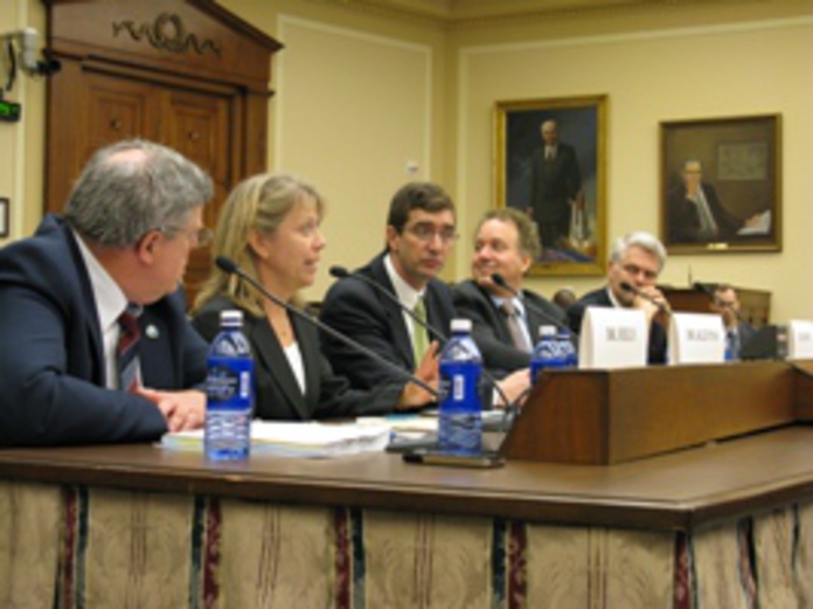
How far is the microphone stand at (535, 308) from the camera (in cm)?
420.3
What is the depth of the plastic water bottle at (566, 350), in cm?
388.1
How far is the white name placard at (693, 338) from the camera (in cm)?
308.6
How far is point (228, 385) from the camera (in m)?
2.320
